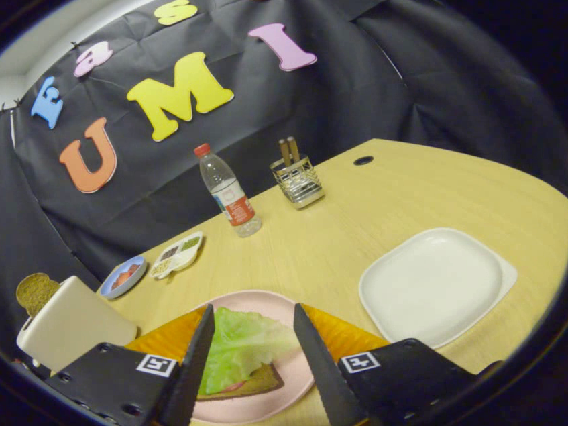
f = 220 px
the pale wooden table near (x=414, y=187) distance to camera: 35.0cm
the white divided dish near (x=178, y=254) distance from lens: 49.6cm
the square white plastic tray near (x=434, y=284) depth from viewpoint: 16.7cm
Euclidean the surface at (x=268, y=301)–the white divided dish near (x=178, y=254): 36.3cm
